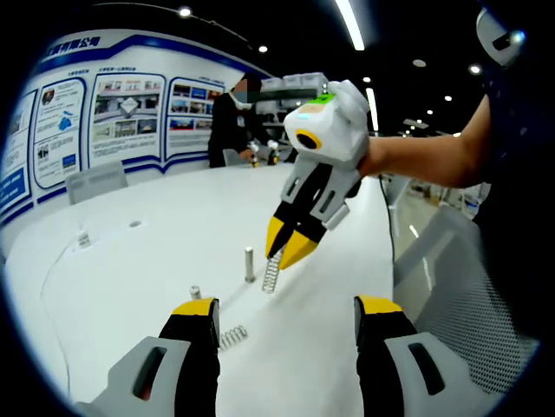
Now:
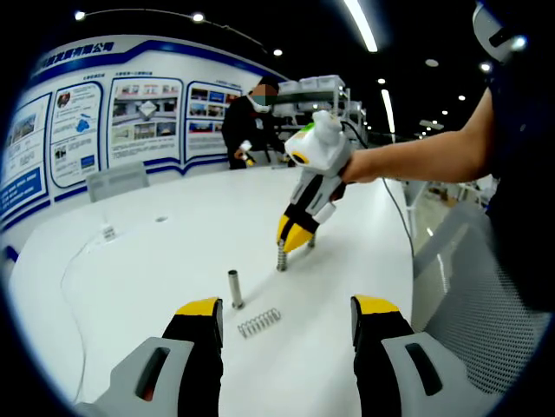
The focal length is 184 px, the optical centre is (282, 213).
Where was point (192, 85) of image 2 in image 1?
[174, 81]
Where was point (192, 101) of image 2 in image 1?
[173, 97]
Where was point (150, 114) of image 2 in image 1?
[131, 111]
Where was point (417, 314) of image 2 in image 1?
hidden
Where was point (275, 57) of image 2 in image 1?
[260, 54]
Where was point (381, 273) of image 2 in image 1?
[358, 282]
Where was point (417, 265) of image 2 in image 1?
[398, 272]
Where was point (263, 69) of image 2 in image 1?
[247, 66]
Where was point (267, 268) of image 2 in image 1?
[237, 279]
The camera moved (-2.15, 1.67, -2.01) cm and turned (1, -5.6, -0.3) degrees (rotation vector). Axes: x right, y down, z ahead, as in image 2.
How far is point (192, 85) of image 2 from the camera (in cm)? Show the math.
Same point in image 1: (174, 81)
Lens distortion: too large to triangulate
Depth by eye ≈ 171.8 cm
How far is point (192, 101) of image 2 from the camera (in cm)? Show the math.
Same point in image 1: (173, 97)
Lens distortion: too large to triangulate
Depth by eye ≈ 181.8 cm
